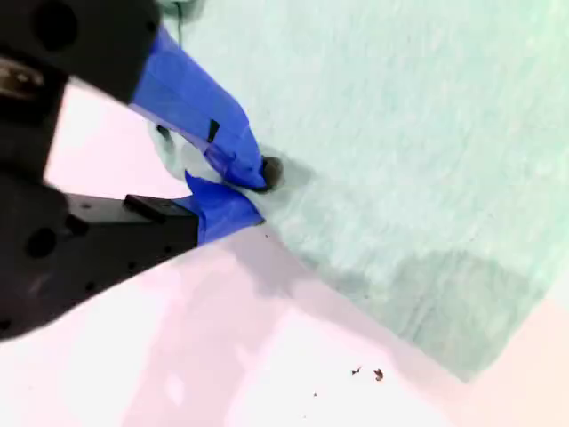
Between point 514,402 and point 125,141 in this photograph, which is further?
point 125,141

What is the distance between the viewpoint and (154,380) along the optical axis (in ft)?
0.594

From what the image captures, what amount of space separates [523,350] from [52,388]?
23.5 centimetres

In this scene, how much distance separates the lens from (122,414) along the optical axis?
188mm

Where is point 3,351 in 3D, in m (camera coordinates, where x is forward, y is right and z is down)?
(0.245, -0.187, 0.100)

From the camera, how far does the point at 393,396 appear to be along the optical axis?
128mm

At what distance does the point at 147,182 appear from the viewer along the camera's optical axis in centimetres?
20.2

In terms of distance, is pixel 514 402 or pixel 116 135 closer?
pixel 514 402

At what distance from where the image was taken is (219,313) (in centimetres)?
17.0

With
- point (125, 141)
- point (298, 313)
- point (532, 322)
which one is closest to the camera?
point (532, 322)

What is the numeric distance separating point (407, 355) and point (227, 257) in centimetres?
8.6

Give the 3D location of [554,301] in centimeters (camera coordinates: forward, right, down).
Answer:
(10.8, 6.9, 2.9)

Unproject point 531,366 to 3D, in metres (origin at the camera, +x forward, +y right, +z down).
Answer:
(0.112, 0.065, 0.050)

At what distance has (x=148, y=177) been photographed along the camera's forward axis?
7.97 inches

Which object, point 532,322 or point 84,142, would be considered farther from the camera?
point 84,142

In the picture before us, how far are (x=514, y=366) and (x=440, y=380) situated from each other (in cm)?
2.2

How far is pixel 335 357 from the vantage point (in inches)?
5.51

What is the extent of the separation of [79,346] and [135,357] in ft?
0.144

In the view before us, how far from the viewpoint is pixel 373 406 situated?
13.1cm

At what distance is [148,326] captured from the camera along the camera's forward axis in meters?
0.189

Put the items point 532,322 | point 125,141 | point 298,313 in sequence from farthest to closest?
point 125,141
point 298,313
point 532,322

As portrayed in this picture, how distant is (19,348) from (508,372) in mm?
265
